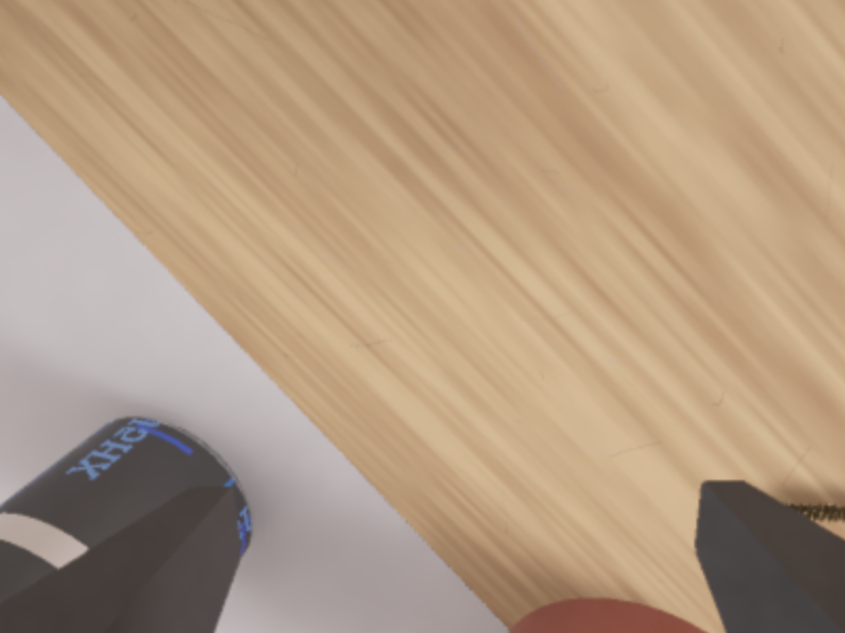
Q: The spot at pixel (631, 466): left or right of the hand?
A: right
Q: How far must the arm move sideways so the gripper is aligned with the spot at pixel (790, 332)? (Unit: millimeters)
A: 73 right
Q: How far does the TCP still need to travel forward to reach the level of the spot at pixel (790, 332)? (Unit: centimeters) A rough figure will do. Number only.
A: 5
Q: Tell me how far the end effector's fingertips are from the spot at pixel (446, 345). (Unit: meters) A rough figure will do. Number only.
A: 0.08
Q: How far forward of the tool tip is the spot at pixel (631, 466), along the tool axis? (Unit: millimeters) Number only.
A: 67
